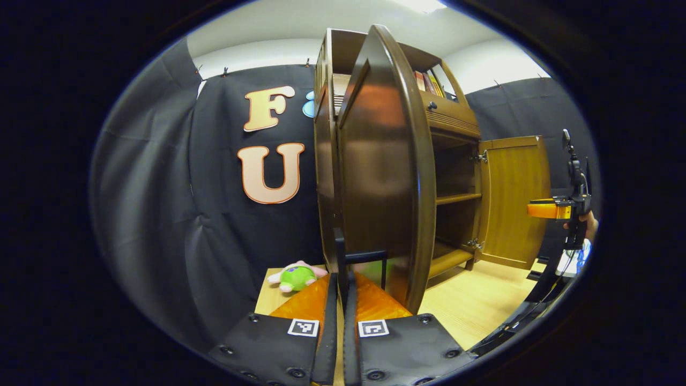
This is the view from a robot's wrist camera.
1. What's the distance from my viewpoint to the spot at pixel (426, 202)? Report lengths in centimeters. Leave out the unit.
9.0
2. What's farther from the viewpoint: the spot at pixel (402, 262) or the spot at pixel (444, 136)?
spot at pixel (444, 136)
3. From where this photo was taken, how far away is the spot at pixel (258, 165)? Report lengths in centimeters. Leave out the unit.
73.9
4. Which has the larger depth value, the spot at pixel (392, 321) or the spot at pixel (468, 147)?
spot at pixel (468, 147)
